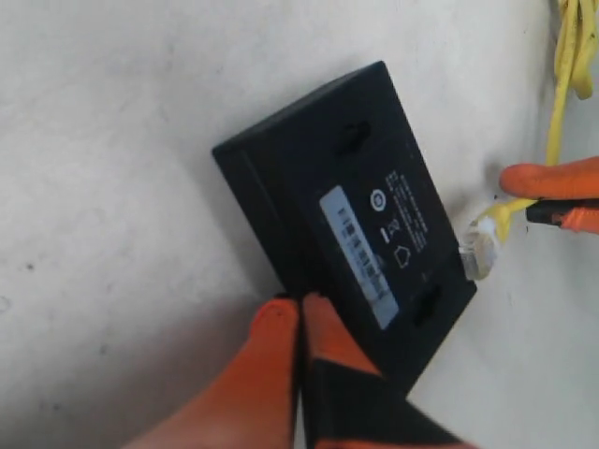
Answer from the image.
I need to point straight at the black box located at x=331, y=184. How much left/right, how much up/down in inches?
0.2 inches to the right, 1.5 inches up
